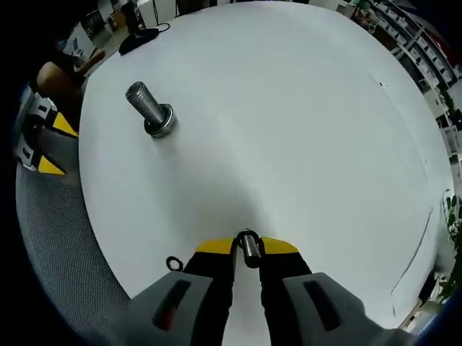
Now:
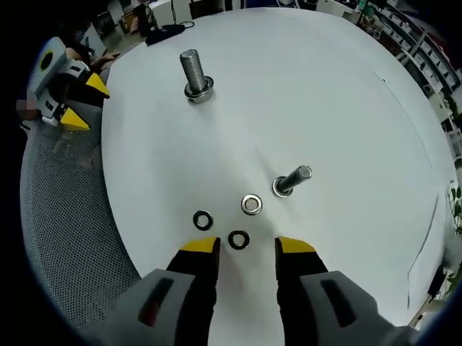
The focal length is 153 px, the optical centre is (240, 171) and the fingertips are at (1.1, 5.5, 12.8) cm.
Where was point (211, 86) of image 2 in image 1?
[171, 116]
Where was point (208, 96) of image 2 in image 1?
[170, 128]
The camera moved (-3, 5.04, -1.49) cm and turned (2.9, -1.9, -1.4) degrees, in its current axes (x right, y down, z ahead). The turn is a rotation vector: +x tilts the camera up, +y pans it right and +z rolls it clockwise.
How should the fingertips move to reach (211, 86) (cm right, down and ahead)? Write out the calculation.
Match in image 1: (171, 116)
Lens distortion: too large to triangulate
Estimated depth ≈ 15.7 cm
Right of the camera ≈ -3.4 cm
Down from the camera ≈ -10.1 cm
Offset = (right, down, depth) − fingertips = (-3.4, -10.1, 15.7) − (1.1, 5.5, 12.8) = (-4.5, -15.6, 2.9) cm
Is that point where the fingertips would close? no
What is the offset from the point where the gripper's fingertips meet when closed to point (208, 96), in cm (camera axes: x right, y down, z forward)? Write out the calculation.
Match in image 1: (170, 128)
Lens distortion: too large to triangulate
Estimated depth ≈ 16.6 cm
Right of the camera ≈ -3.8 cm
Down from the camera ≈ -9.2 cm
Offset = (right, down, depth) − fingertips = (-3.8, -9.2, 16.6) − (1.1, 5.5, 12.8) = (-4.9, -14.7, 3.8) cm
Is that point where the fingertips would close? no
